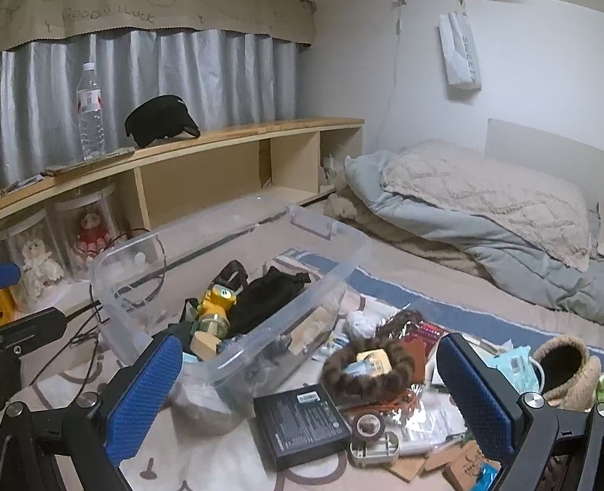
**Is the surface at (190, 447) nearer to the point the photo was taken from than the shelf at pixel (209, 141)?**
yes

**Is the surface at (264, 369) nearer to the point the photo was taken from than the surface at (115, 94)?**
yes

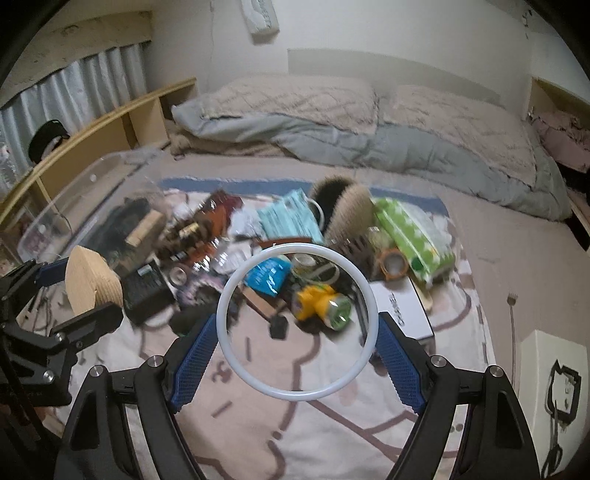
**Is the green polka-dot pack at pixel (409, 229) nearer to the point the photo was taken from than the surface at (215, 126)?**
yes

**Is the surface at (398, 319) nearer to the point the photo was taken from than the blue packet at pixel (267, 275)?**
yes

